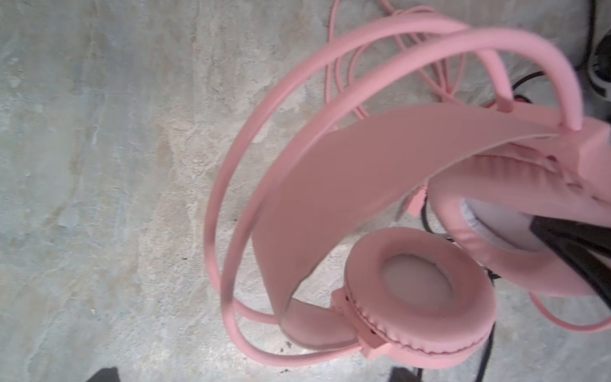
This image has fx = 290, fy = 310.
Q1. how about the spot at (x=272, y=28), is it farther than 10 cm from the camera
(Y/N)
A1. Y.

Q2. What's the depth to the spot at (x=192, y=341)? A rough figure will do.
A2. About 25 cm.

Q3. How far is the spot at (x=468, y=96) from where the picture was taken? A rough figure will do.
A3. I'd estimate 37 cm.

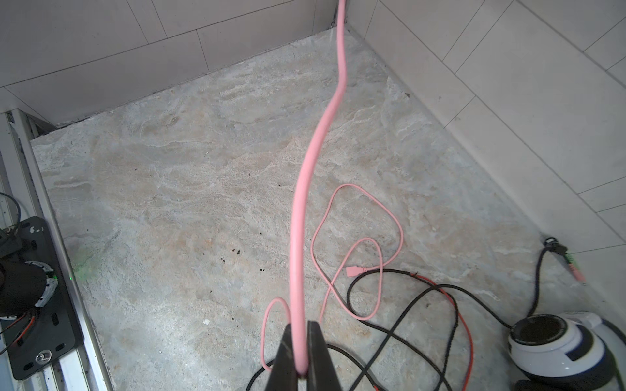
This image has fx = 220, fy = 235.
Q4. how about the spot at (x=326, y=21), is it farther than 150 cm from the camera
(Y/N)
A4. N.

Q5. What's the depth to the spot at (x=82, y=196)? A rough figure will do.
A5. About 36 cm.

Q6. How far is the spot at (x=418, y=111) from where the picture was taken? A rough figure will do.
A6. I'd estimate 50 cm.

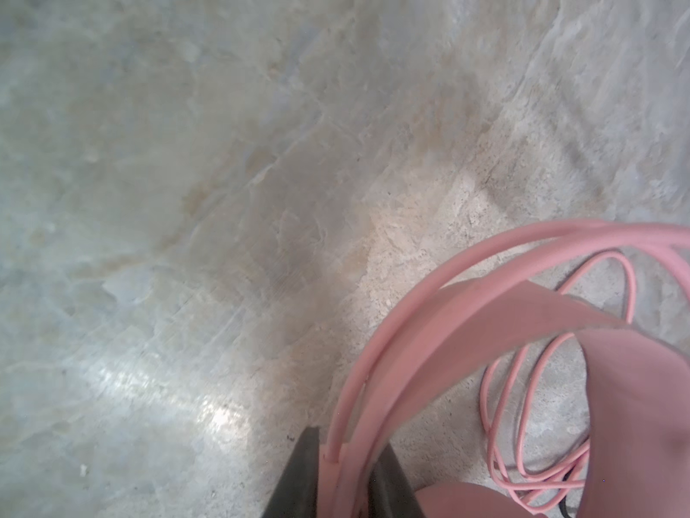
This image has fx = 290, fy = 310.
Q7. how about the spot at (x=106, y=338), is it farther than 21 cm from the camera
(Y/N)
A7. N.

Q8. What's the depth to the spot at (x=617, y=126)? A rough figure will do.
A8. About 19 cm.

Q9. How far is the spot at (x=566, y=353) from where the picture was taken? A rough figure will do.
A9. I'd estimate 21 cm.

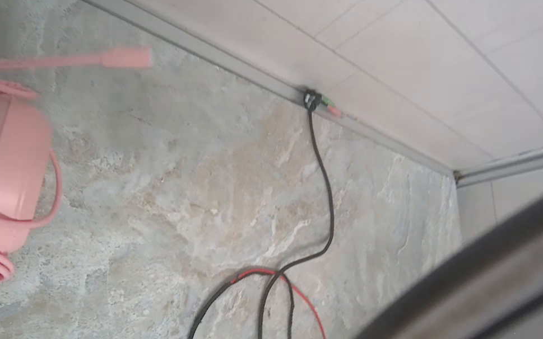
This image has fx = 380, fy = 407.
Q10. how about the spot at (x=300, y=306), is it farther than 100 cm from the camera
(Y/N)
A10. N.

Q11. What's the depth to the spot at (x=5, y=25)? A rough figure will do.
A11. About 33 cm.

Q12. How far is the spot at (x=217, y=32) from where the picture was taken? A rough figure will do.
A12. I'd estimate 48 cm.

